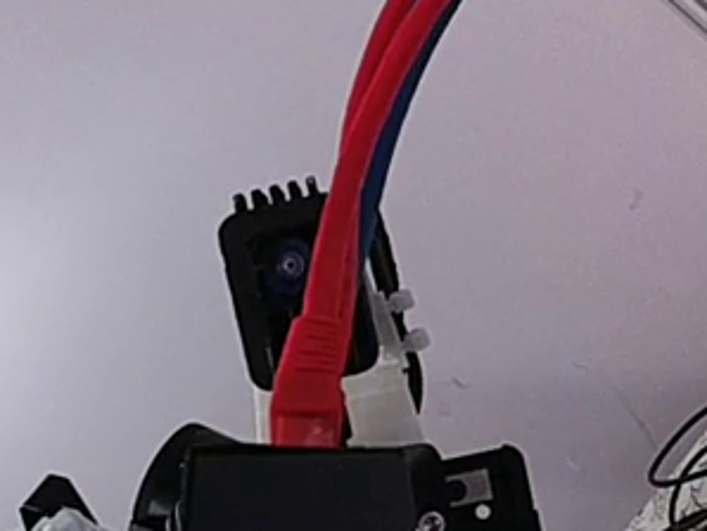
camera depth of the spot at pixel (153,69) (cm): 74.6
distance the spot at pixel (549,406) to the spot at pixel (190,46) (cm): 48.5
camera depth of the spot at pixel (461,378) (cm): 75.5
depth reading for the spot at pixel (475,283) (cm): 75.3
